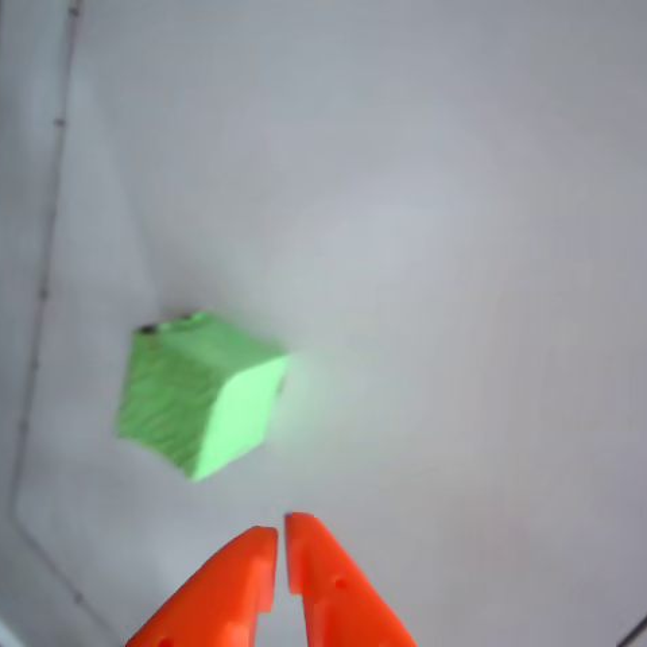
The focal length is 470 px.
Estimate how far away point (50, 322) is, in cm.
19.9
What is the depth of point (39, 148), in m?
0.179
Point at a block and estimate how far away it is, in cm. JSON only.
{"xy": [204, 380], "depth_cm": 11.5}
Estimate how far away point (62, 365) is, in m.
0.200
